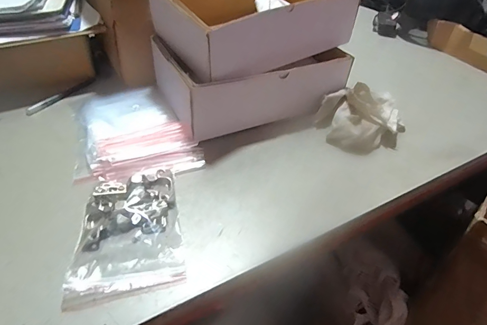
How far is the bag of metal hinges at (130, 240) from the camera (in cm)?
40.2
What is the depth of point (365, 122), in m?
0.564
